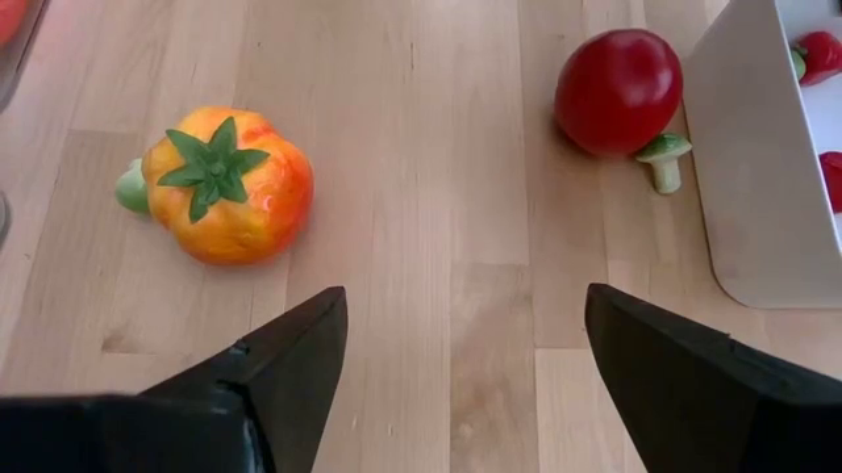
[request] In meters, what is the displacement from the camera's optical center to the pepper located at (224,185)? Use the axes x right, y down, z forward.
[reply] (-0.088, -0.024, 0.193)
